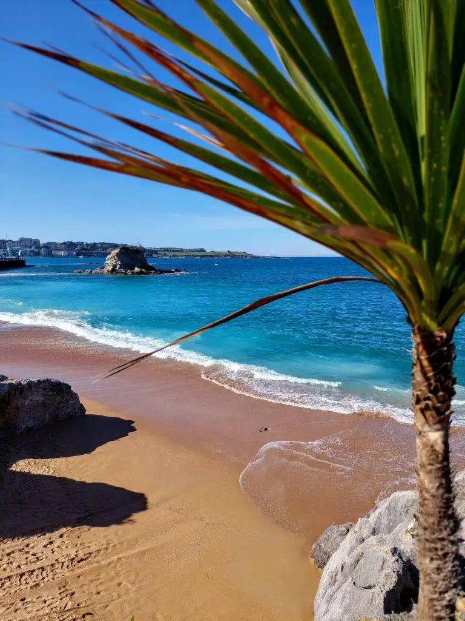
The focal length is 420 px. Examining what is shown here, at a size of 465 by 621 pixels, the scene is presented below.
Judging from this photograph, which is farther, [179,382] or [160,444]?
[179,382]

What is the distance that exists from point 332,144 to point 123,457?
28.4 ft

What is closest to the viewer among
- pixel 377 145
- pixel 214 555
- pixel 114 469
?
pixel 377 145

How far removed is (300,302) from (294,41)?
41481 millimetres

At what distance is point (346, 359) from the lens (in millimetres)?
19172

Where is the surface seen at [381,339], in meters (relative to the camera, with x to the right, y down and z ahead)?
(8.50, 1.68, 23.86)

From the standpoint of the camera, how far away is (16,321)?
94.7ft

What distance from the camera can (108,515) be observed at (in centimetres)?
662

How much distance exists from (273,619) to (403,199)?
535 centimetres

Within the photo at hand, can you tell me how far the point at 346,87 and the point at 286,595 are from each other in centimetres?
581

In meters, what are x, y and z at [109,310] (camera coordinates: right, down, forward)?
(-10.72, -0.03, 36.31)

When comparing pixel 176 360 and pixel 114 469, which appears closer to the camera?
pixel 114 469

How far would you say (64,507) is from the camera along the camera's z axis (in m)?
6.70

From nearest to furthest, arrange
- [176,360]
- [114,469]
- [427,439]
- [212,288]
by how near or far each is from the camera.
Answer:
[427,439], [114,469], [176,360], [212,288]

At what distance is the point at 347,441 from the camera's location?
9750mm

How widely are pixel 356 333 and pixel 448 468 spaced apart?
83.4ft

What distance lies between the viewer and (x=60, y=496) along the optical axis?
6965 mm

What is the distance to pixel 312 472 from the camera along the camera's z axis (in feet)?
27.2

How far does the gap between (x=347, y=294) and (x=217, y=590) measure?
50322 mm

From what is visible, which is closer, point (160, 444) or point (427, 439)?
point (427, 439)

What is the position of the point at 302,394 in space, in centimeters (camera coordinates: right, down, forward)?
(227, 273, 1356)

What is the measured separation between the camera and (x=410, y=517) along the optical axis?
4.92 m

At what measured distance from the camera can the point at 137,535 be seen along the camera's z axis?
621 cm
